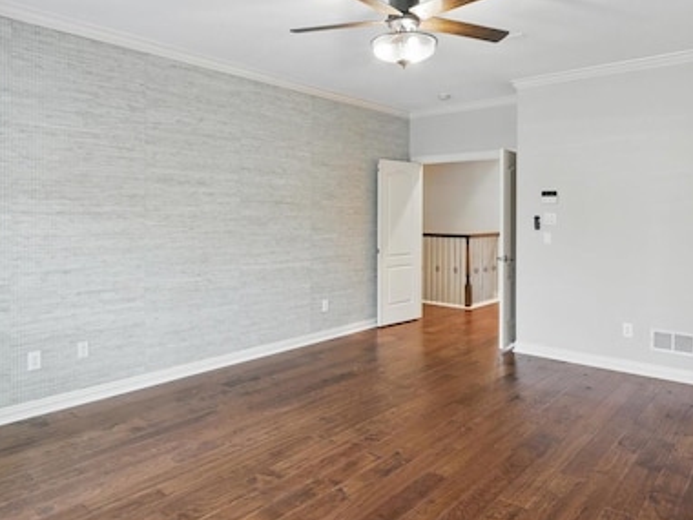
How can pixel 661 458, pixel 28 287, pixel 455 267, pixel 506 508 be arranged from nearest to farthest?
1. pixel 506 508
2. pixel 661 458
3. pixel 28 287
4. pixel 455 267

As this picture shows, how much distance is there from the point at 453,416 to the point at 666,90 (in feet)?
11.2

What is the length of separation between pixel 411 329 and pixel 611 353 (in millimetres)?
2495

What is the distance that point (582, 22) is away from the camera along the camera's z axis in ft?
12.3

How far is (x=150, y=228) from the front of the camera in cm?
457

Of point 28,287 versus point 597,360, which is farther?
point 597,360

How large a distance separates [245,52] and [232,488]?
3517 millimetres

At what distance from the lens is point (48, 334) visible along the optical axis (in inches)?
160

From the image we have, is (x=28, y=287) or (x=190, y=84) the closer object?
(x=28, y=287)

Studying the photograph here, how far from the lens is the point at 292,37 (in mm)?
4220

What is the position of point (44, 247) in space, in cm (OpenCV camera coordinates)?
(-221, -10, 398)

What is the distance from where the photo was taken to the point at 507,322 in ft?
18.7

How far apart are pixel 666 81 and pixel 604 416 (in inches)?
117

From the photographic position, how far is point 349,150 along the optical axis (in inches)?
250

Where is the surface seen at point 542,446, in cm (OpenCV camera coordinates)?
(125, 118, 342)

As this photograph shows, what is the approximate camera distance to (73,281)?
4.15 meters

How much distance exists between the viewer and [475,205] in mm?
9802

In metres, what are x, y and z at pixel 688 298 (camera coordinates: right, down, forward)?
(2.98, 0.33, 4.55)

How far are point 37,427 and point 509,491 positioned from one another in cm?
315

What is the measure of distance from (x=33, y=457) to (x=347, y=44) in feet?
12.0

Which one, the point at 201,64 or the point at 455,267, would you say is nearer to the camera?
the point at 201,64

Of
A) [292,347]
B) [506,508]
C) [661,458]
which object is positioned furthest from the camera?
[292,347]

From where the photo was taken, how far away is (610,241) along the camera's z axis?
16.2ft
